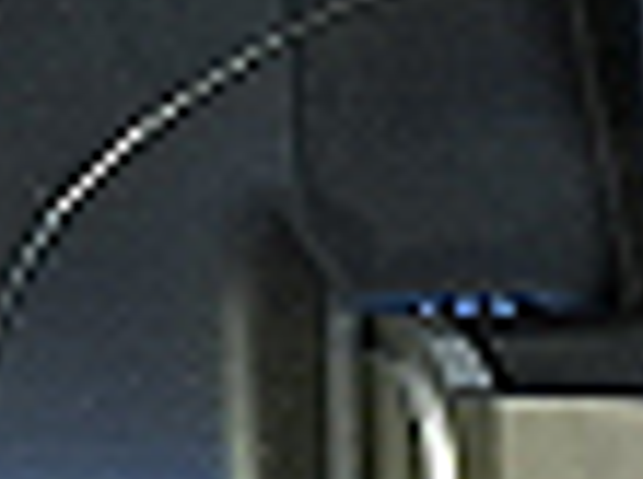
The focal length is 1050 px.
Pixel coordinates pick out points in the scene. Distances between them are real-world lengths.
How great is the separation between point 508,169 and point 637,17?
10.4cm

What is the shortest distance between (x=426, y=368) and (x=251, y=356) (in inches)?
3.19

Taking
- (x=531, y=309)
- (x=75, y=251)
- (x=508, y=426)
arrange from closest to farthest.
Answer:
(x=508, y=426) < (x=75, y=251) < (x=531, y=309)

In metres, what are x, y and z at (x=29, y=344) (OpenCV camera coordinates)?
(-0.113, 0.041, 0.398)

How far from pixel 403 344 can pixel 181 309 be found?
3.67 inches

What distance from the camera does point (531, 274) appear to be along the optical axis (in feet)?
1.735

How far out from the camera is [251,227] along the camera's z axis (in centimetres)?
44.4

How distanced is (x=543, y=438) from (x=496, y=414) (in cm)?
2.1

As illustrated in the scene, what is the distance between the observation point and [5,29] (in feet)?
1.387

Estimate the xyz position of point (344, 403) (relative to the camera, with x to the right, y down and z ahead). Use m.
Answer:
(0.009, 0.063, 0.399)

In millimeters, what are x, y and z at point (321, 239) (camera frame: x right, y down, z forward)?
(-1, 1, 482)

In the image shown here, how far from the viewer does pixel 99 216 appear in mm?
420

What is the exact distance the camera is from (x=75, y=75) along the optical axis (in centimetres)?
43.1

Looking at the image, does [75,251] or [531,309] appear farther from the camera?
[531,309]

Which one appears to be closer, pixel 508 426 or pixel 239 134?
pixel 508 426

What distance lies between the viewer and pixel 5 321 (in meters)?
0.396

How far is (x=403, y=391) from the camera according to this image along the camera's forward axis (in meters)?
0.379

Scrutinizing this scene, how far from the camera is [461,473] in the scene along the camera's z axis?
349 millimetres

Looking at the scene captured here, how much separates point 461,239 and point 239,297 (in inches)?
5.31

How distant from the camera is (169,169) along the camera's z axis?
0.437m

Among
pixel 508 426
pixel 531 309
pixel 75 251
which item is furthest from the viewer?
pixel 531 309

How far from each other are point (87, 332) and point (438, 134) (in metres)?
0.212

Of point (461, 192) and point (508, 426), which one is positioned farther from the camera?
point (461, 192)
